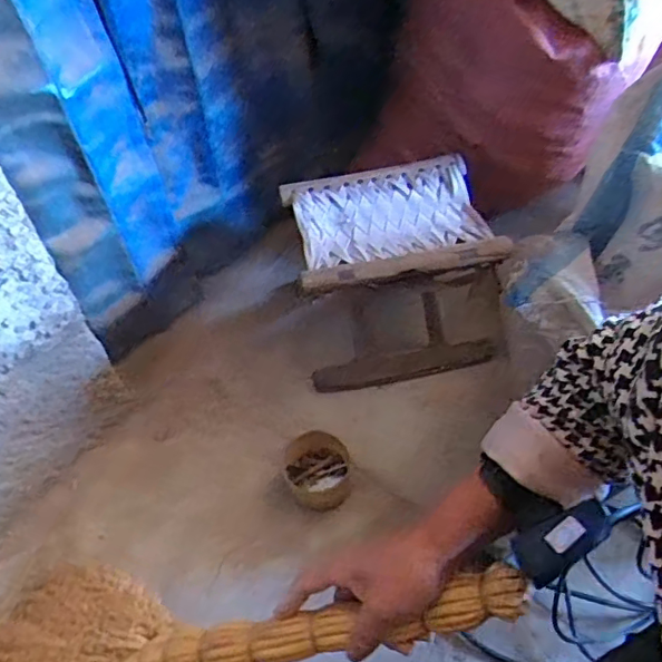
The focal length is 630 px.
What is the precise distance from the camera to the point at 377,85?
101.6 centimetres

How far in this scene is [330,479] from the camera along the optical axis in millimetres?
800

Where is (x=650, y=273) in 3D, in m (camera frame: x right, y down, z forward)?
(0.269, -0.048, 0.528)

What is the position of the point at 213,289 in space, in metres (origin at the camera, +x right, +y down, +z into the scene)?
(-0.193, -0.069, 1.027)

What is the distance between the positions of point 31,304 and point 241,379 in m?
0.322

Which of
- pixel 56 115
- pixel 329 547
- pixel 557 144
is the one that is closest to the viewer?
pixel 56 115

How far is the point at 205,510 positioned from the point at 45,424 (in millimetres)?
236

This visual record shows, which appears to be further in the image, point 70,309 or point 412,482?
point 412,482

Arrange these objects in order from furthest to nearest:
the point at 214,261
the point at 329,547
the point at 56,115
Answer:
the point at 214,261, the point at 329,547, the point at 56,115

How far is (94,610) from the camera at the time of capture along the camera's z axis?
0.642 meters

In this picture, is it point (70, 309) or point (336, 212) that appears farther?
point (336, 212)

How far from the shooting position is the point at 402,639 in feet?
1.521

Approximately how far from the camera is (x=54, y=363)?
761 mm

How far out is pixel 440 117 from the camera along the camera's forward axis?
1.073 m

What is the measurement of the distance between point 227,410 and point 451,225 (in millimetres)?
411

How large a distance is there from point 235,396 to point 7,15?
21.32 inches

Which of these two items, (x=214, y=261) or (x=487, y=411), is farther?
(x=214, y=261)

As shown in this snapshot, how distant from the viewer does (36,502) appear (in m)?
0.834

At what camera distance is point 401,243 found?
795 mm

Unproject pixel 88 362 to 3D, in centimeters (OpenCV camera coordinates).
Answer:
(-31.4, 4.1, 81.1)

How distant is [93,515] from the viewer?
906 mm

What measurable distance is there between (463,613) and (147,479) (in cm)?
61.9

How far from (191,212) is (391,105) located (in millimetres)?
393
